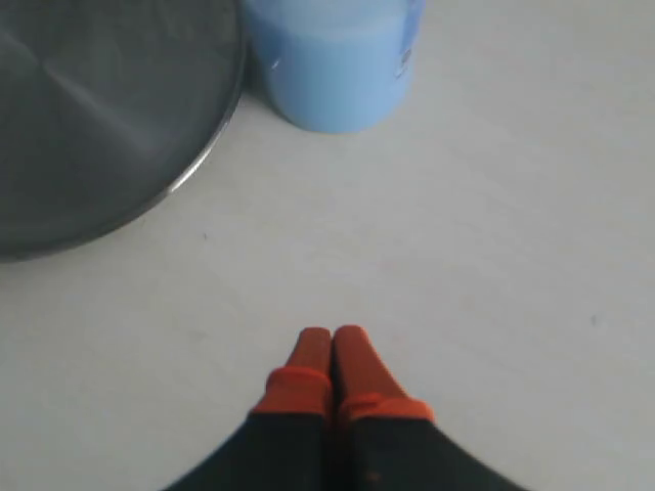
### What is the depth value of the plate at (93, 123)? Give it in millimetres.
The depth is 276 millimetres.

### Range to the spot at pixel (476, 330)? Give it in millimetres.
231 millimetres, roughly.

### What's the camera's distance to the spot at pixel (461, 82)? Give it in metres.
Its depth is about 0.27 metres.

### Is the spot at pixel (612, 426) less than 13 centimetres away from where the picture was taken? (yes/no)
no

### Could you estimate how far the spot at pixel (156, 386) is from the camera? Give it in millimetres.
230 millimetres or so.

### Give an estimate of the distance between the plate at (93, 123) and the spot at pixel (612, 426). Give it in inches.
Somewhere around 11 inches.

